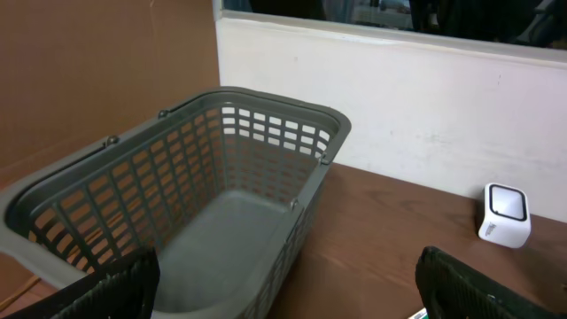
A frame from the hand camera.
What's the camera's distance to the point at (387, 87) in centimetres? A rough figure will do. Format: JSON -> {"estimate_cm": 71}
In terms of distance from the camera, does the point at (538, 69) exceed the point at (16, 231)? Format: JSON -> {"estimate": true}
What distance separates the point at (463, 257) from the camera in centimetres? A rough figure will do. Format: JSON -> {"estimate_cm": 60}
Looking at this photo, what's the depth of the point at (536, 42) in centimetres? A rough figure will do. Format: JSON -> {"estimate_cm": 59}
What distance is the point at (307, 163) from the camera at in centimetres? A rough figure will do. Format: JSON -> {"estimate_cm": 57}
